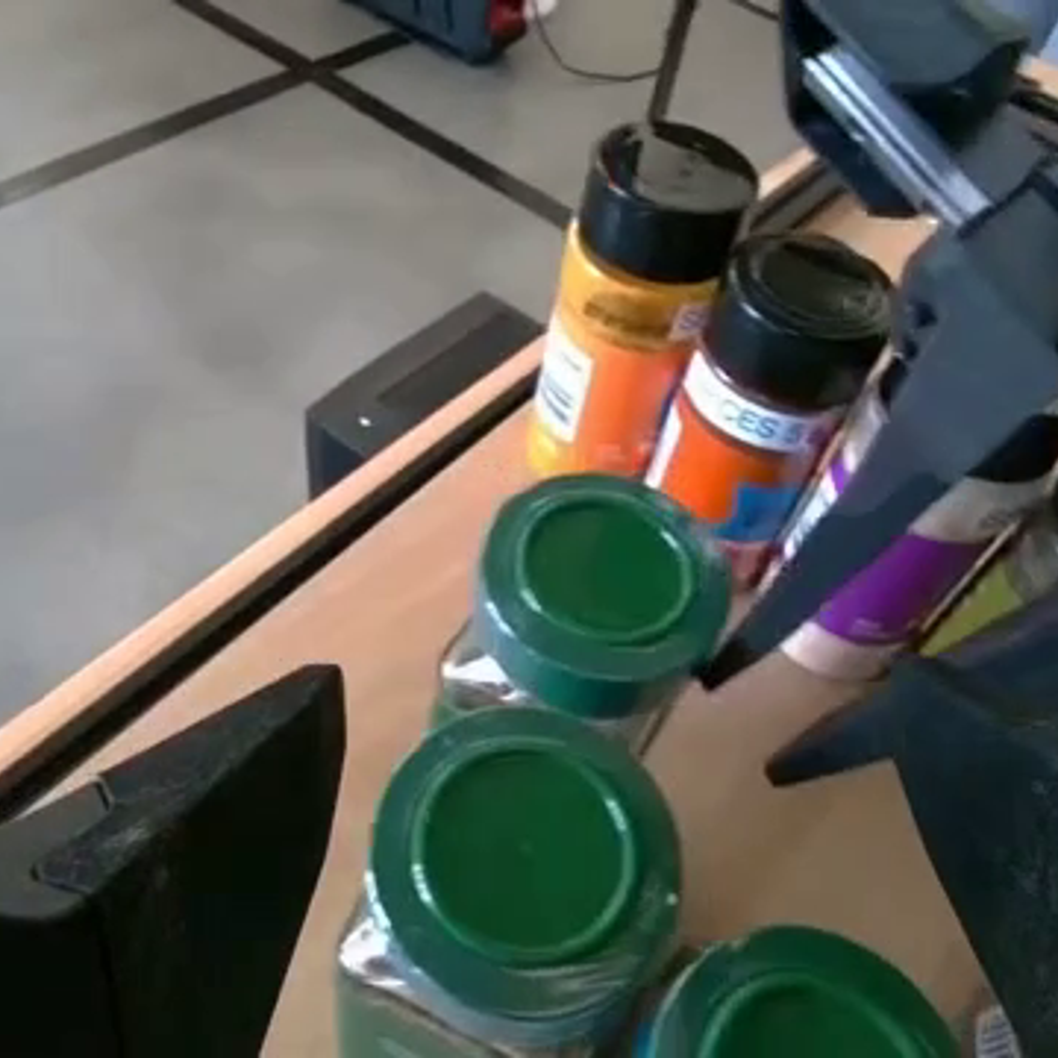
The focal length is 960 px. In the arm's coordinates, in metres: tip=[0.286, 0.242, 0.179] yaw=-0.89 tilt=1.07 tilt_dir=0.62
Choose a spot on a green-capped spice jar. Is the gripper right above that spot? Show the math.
Green-capped spice jar: at (504, 950)
Spot straight below the gripper: (566, 823)
Gap right in the image ≈ -0.008 m
Gap up in the image ≈ -0.018 m
Image right, in the arm's axes = (cos(yaw), sin(yaw)) = (cos(-0.89), sin(-0.89)) = (0.629, -0.777)
Image up, in the arm's axes = (-sin(yaw), cos(yaw)) = (0.777, 0.629)
Move = gap right * image right + gap up * image up = -0.008 * (0.629, -0.777) + (-0.018) * (0.777, 0.629) = (-0.019, -0.005) m
Target = tip + move = (0.286, 0.242) + (-0.019, -0.005) = (0.267, 0.237) m
Length of the move = sqrt((-0.019)^2 + (-0.005)^2) = 0.01965 m
Lined up (within 0.02 m)? 0.01965 < 0.02, so yes
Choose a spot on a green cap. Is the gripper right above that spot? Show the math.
Green cap: at (603, 577)
Spot straight below the gripper: (566, 823)
Gap right in the image ≈ 0.008 m
Gap up in the image ≈ 0.045 m
Image right, in the arm's axes = (cos(yaw), sin(yaw)) = (cos(-0.89), sin(-0.89)) = (0.629, -0.777)
Image up, in the arm's axes = (-sin(yaw), cos(yaw)) = (0.777, 0.629)
Move = gap right * image right + gap up * image up = 0.008 * (0.629, -0.777) + 0.045 * (0.777, 0.629) = (0.040, 0.022) m
Target = tip + move = (0.286, 0.242) + (0.040, 0.022) = (0.326, 0.264) m
Length of the move = sqrt(0.040^2 + 0.022^2) = 0.046 m
Lined up (within 0.02 m)? 0.046 >= 0.02, so no
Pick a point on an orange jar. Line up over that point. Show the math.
Orange jar: at (792, 348)
Spot straight below the gripper: (566, 823)
Gap right in the image ≈ 0.057 m
Gap up in the image ≈ 0.120 m
Image right, in the arm's axes = (cos(yaw), sin(yaw)) = (cos(-0.89), sin(-0.89)) = (0.629, -0.777)
Image up, in the arm's axes = (-sin(yaw), cos(yaw)) = (0.777, 0.629)
Move = gap right * image right + gap up * image up = 0.057 * (0.629, -0.777) + 0.120 * (0.777, 0.629) = (0.129, 0.031) m
Target = tip + move = (0.286, 0.242) + (0.129, 0.031) = (0.415, 0.273) m
Length of the move = sqrt(0.129^2 + 0.031^2) = 0.133 m
Lined up before the move (within 0.02 m)? 0.133 >= 0.02, so no
